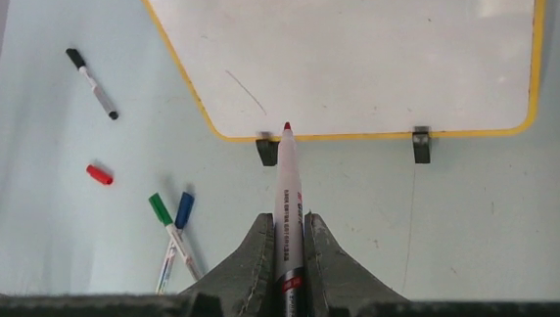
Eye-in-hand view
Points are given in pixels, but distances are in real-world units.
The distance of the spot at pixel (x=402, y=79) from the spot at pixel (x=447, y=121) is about 0.053 m.
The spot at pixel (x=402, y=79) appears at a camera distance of 0.328 m.
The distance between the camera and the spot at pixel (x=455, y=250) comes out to 0.356 m.
